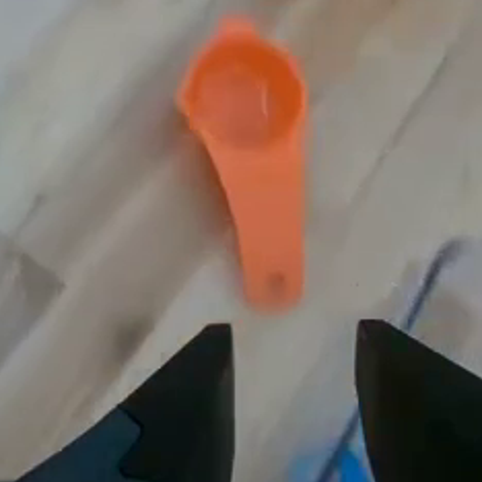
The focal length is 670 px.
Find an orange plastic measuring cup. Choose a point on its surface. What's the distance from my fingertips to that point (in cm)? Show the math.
Where the fingertips would meet: pixel (294, 352), depth ≈ 11.0 cm
Orange plastic measuring cup: pixel (242, 95), depth ≈ 33.2 cm
Ahead = object depth - fingertip depth = 33.2 - 11.0 = 22.2 cm
Right of the fingertips ≈ -0.6 cm
Down from the fingertips ≈ -8.9 cm
Total distance = √(ahead² + right² + down²) = √(22.2² + (-0.6)² + (-8.9)²) = 23.9 cm
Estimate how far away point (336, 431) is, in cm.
31.7
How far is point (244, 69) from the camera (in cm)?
32.7
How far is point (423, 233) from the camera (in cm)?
35.5
